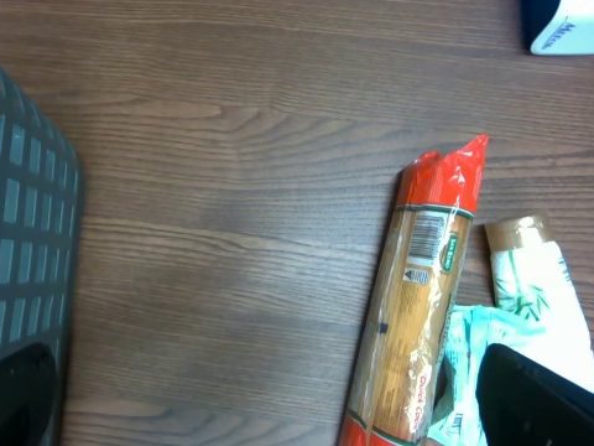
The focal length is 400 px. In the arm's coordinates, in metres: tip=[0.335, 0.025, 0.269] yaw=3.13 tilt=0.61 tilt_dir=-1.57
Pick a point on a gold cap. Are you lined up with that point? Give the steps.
Gold cap: pixel (519, 233)
Where the gripper would land if lowered vertically: (258, 307)
Gap right in the picture ≈ 0.220 m
Gap up in the picture ≈ 0.066 m
Picture right, in the arm's axes = (cos(yaw), sin(yaw)) = (cos(3.13), sin(3.13)) = (-1.000, 0.012)
Picture up, in the arm's axes = (-sin(yaw), cos(yaw)) = (-0.012, -1.000)
Move = gap right * picture right + gap up * picture up = 0.220 * (-1.000, 0.012) + 0.066 * (-0.012, -1.000) = (-0.221, -0.063) m
Goal = tip + move = (0.335, 0.025) + (-0.221, -0.063) = (0.114, -0.038) m
Distance to move = sqrt((-0.221)^2 + (-0.063)^2) = 0.230 m
Lined up (within 0.02 m)? 0.230 >= 0.02, so no
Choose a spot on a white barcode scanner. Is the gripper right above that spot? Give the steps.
White barcode scanner: pixel (571, 26)
Where the gripper would land if lowered vertically: (258, 307)
Gap right in the picture ≈ 0.274 m
Gap up in the picture ≈ 0.250 m
Picture right, in the arm's axes = (cos(yaw), sin(yaw)) = (cos(3.13), sin(3.13)) = (-1.000, 0.012)
Picture up, in the arm's axes = (-sin(yaw), cos(yaw)) = (-0.012, -1.000)
Move = gap right * picture right + gap up * picture up = 0.274 * (-1.000, 0.012) + 0.250 * (-0.012, -1.000) = (-0.277, -0.247) m
Goal = tip + move = (0.335, 0.025) + (-0.277, -0.247) = (0.058, -0.222) m
Distance to move = sqrt((-0.277)^2 + (-0.247)^2) = 0.371 m
Lined up (within 0.02 m)? 0.371 >= 0.02, so no
